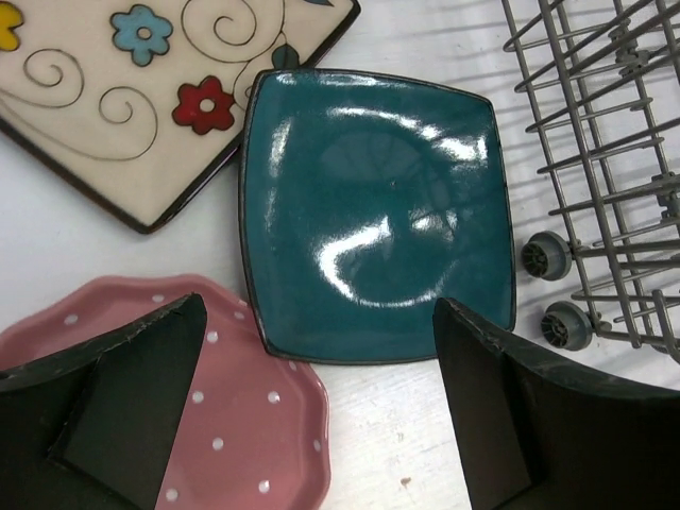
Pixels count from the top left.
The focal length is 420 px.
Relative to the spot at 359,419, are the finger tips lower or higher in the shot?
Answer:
higher
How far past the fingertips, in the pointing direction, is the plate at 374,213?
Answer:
about 11.2 cm
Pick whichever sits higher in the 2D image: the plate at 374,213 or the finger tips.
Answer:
the plate at 374,213
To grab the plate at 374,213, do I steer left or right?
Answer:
right
